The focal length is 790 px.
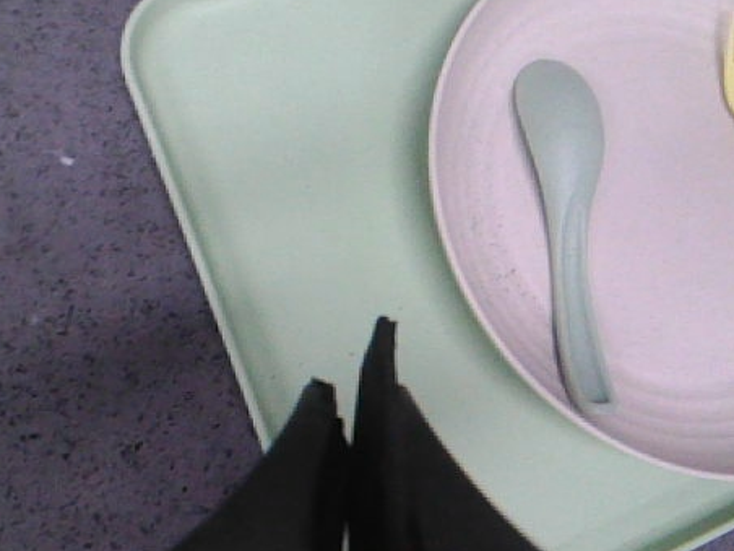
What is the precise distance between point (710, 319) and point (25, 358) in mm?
263

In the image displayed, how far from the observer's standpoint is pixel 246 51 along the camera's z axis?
1.023 feet

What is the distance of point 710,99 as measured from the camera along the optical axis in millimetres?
354

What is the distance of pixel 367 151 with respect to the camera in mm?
314

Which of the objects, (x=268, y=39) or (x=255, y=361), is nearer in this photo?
(x=255, y=361)

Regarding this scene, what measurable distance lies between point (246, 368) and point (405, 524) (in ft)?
0.68

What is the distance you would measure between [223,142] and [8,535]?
15.3cm

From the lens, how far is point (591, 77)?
33.9 centimetres

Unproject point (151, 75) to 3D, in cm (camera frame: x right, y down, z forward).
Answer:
(-8.1, -7.5, 29.9)

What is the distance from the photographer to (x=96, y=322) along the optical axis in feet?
0.92

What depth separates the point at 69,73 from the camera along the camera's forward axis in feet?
0.98

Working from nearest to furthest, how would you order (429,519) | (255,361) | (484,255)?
(429,519), (255,361), (484,255)

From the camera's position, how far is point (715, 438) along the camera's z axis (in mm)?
311

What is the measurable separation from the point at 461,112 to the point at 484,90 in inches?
0.69

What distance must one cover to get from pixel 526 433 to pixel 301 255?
10.8 cm

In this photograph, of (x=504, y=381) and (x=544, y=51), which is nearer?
(x=504, y=381)

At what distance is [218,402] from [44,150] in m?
0.11

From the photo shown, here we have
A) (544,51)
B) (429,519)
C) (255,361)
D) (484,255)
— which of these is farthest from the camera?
(544,51)

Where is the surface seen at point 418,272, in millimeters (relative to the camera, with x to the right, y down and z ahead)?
(20, -1, 307)

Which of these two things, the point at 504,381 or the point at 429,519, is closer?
the point at 429,519

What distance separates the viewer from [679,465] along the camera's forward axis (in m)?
0.28

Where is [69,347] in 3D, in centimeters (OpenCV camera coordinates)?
(-10.3, 2.5, 27.6)

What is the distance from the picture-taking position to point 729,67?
14.05 inches
